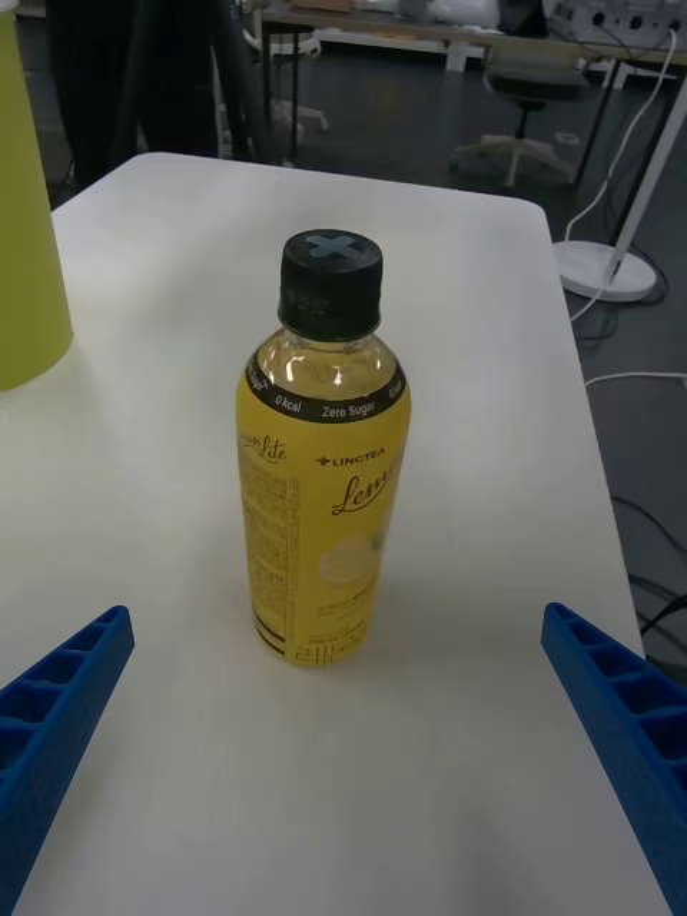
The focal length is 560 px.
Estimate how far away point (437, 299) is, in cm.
57.4
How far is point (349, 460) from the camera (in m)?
0.183
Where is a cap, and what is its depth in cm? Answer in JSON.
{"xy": [322, 284], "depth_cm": 15.7}
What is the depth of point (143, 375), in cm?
45.2
